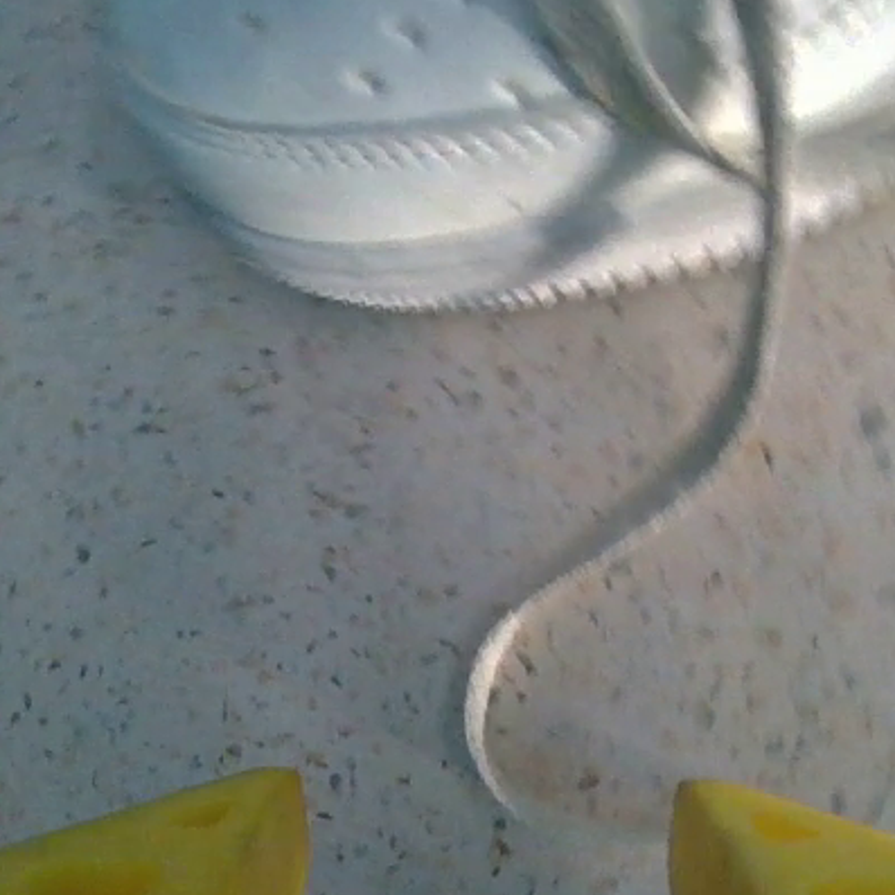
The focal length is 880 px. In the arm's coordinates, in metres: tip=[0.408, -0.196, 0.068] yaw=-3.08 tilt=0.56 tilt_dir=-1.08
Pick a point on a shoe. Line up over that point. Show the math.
Shoe: at (382, 127)
Spot straight below the gripper: (573, 719)
Error right in the picture ≈ -0.014 m
Error up in the picture ≈ 0.079 m
Picture right, in the arm's axes = (cos(yaw), sin(yaw)) = (cos(-3.08), sin(-3.08)) = (-0.998, -0.062)
Picture up, in the arm's axes = (-sin(yaw), cos(yaw)) = (0.062, -0.998)
Move = error right × picture right + error up × picture up = -0.014 × (-0.998, -0.062) + 0.079 × (0.062, -0.998) = (0.019, -0.078) m
Target = tip + move = (0.408, -0.196) + (0.019, -0.078) = (0.427, -0.274) m
Length of the move = √(0.019² + (-0.078)²) = 0.080 m
Lined up before the move (within 0.02 m)? 0.080 ≥ 0.02, so no
